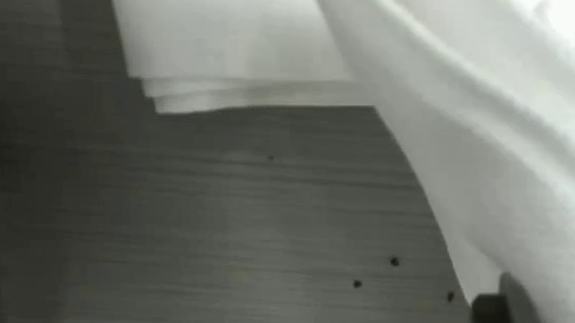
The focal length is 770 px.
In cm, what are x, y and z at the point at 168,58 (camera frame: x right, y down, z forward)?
(-3.3, -3.0, 24.1)

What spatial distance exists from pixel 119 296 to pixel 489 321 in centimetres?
16.2

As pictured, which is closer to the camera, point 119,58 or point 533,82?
point 533,82

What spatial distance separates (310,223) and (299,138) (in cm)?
2.9

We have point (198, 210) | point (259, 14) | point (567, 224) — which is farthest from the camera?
point (198, 210)

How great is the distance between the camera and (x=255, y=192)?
0.877 feet

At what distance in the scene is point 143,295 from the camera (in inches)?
10.85

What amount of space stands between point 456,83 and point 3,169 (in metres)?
0.180

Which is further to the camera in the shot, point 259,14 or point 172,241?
point 172,241

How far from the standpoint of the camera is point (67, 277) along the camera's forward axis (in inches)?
10.87

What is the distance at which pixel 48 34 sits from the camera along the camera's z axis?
264mm

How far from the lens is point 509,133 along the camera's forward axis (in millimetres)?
130

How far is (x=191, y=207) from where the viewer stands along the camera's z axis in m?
0.270

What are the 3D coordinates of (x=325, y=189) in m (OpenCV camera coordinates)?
(0.013, 0.010, 0.265)

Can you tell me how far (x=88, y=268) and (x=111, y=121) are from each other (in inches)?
2.01

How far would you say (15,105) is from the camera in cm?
26.6

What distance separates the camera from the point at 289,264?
27.0 cm
